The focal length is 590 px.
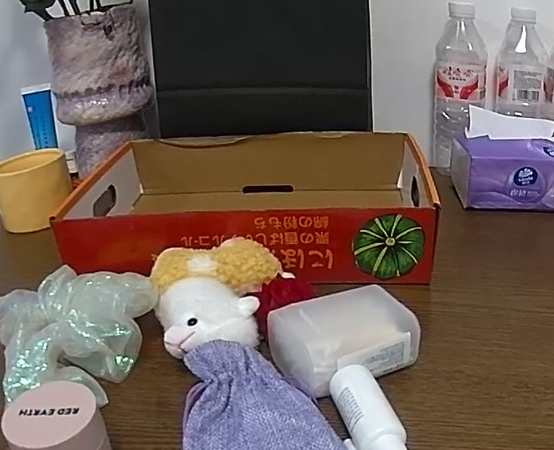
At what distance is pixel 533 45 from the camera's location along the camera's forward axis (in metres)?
0.682

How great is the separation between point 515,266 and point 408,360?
0.665 ft

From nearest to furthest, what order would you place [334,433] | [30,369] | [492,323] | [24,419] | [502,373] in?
1. [24,419]
2. [334,433]
3. [30,369]
4. [502,373]
5. [492,323]

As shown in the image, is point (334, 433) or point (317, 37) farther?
point (317, 37)

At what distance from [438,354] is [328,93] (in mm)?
366

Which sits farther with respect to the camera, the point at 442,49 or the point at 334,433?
the point at 442,49

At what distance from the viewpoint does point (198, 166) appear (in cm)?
71.0

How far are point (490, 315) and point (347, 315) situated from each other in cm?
14.2

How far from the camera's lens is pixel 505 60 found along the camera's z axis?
0.692 metres

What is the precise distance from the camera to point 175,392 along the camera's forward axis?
383 mm

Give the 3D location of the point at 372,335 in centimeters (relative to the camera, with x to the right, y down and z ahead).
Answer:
(6.1, 6.9, 36.9)

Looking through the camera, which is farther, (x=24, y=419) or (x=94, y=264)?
(x=94, y=264)

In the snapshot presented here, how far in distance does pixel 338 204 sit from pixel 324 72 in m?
0.154

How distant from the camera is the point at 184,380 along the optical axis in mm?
395

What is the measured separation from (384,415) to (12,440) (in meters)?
0.204

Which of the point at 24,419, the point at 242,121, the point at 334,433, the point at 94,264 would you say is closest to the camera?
the point at 24,419

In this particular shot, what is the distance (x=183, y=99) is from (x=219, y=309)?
39.4 centimetres

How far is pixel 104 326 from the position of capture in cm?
38.7

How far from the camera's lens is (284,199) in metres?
0.693

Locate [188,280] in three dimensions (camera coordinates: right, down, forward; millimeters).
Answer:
(-63, 39, 419)

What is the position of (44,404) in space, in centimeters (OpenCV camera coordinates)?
(-12.9, 9.5, 30.0)

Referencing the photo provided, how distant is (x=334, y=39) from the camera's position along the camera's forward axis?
0.649 m

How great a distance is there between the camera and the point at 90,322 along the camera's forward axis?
388mm
